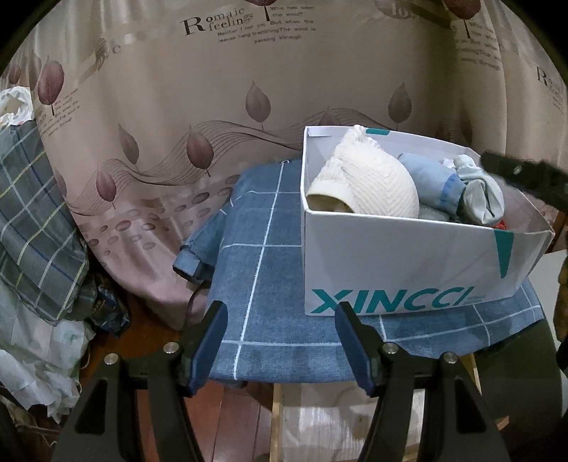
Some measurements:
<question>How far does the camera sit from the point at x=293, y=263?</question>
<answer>Roughly 0.241 meters.</answer>
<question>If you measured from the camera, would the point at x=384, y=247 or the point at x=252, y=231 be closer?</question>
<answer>The point at x=384, y=247.</answer>
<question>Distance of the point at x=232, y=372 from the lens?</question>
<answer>Roughly 0.156 meters.</answer>
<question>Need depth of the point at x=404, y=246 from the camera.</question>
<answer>Roughly 0.120 meters.</answer>
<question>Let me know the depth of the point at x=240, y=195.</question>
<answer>Roughly 0.366 meters.</answer>
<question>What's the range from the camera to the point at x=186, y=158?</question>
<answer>Roughly 0.404 meters.</answer>
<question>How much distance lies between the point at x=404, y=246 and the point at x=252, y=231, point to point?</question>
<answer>Roughly 0.205 meters.</answer>
